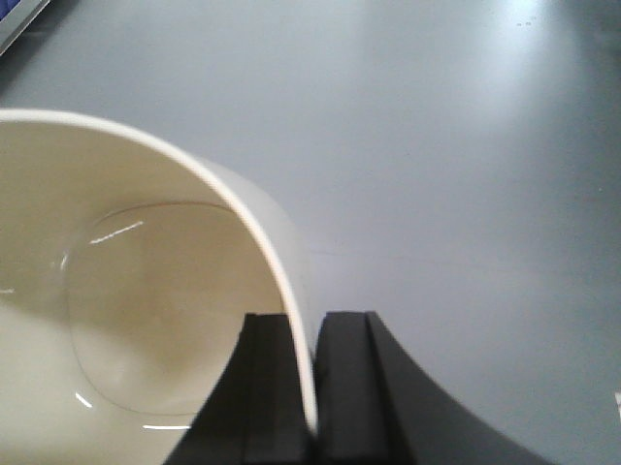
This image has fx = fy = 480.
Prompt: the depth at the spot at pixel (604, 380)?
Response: 1.026 m

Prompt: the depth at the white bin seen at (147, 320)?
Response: 0.180 m

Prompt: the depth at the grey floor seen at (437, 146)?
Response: 1.518 m

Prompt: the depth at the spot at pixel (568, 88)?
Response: 1.628 m

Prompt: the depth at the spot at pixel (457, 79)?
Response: 1.721 m

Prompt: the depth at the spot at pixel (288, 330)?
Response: 0.102 m

